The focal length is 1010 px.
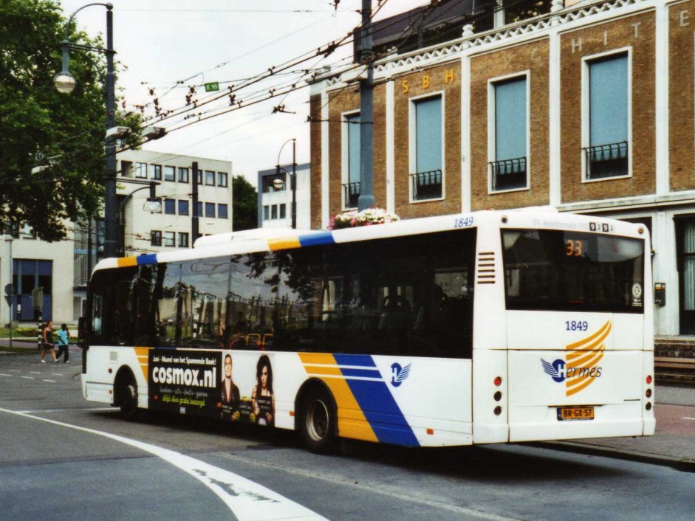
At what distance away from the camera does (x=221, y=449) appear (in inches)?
500

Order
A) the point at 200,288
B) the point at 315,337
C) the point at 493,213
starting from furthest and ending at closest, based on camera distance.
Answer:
the point at 200,288 > the point at 315,337 > the point at 493,213

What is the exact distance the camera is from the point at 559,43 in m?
26.0

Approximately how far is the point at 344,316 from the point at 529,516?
4.30 metres

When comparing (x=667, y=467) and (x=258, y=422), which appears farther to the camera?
(x=258, y=422)

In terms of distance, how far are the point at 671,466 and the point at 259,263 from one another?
229 inches

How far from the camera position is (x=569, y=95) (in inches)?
1014

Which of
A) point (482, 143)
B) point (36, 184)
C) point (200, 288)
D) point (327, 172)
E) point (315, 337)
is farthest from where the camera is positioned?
point (36, 184)

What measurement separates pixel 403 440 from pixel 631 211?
1534 centimetres

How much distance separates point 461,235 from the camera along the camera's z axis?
10.3 metres

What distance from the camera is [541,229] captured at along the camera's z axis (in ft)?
33.8

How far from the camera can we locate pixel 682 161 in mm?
23390

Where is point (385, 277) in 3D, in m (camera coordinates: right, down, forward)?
(0.43, 0.19, 11.22)

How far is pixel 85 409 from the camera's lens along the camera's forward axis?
19007 millimetres

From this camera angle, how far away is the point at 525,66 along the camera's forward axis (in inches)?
1058

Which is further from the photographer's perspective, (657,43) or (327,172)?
(327,172)

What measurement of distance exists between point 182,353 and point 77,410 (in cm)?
434

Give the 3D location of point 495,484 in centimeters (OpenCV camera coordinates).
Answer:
(146, 220, 990)

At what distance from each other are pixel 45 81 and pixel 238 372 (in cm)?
2749

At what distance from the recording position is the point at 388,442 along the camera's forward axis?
11.0 metres

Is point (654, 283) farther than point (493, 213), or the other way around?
point (654, 283)

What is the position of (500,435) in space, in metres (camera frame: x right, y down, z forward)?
(1.49, 1.71, 9.85)

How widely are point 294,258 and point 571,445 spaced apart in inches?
165
